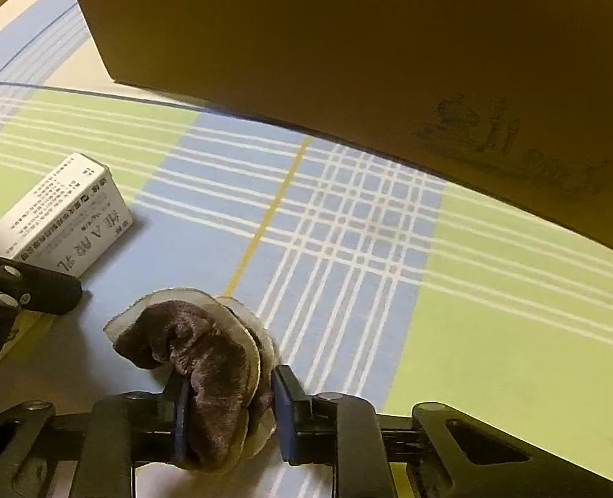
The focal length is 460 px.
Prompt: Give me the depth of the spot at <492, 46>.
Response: Approximately 15.7 cm.

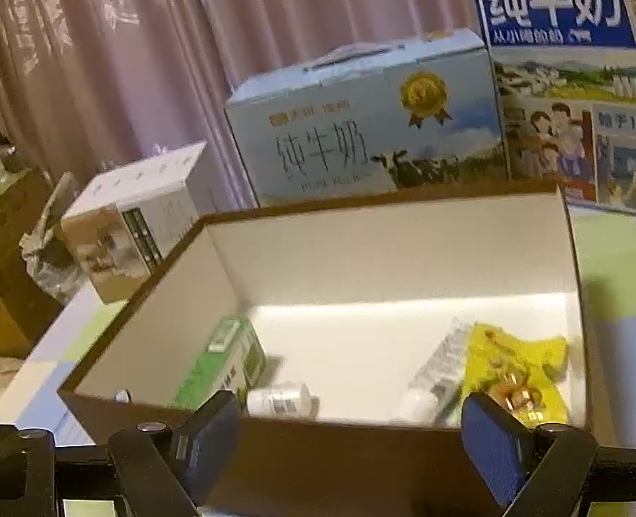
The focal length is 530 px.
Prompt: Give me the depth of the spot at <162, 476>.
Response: Approximately 7.7 cm.

